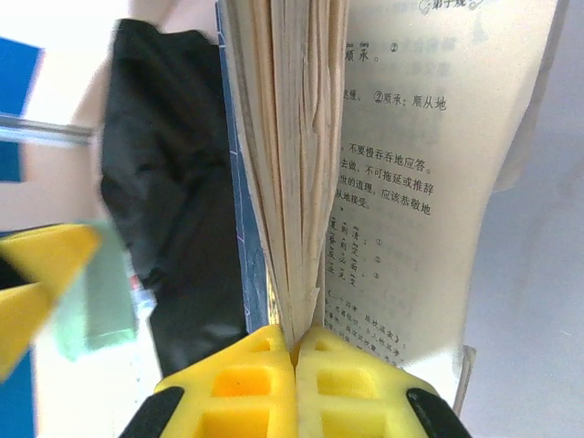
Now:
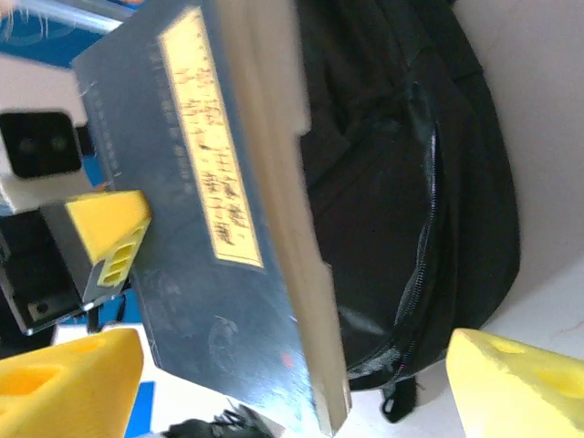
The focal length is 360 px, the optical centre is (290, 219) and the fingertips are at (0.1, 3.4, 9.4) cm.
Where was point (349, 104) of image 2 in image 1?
[180, 160]
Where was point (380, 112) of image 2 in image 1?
[202, 161]
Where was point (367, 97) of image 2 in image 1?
[191, 152]
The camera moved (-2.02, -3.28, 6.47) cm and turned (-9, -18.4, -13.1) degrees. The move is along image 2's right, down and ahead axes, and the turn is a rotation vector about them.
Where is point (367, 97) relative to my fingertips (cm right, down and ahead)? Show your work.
In image 1: (191, 152)
Lens distortion: small
Without the rotation = (191, 152) rotated by (9, 18.4, 13.1) degrees = (331, 86)
Disparity in x = 331 − 367 = -36 px
Pixels from centre = 331 − 290 = 41 px
Depth = (focal length × move right − pixels from centre × move ahead) ÷ disparity = (360 × (-2.02) − 41 × 6.47) ÷ (-36) = (-727.2 − 265.27) ÷ (-36) = -992.47 ÷ (-36) = 27.6 cm
Right of the camera = (x − centre x) × depth ÷ focal length = (367 − 290) × 27.6 ÷ 360 = 5.9 cm
Down from the camera = (y − centre y) × depth ÷ focal length = (97 − 219) × 27.6 ÷ 360 = -9.4 cm
From the fingertips = (right, down, depth) − fingertips = (5.9, -9.4, 27.6) − (0.1, 3.4, 9.4) = (5.8, -12.8, 18.2) cm
Between the fingers? no
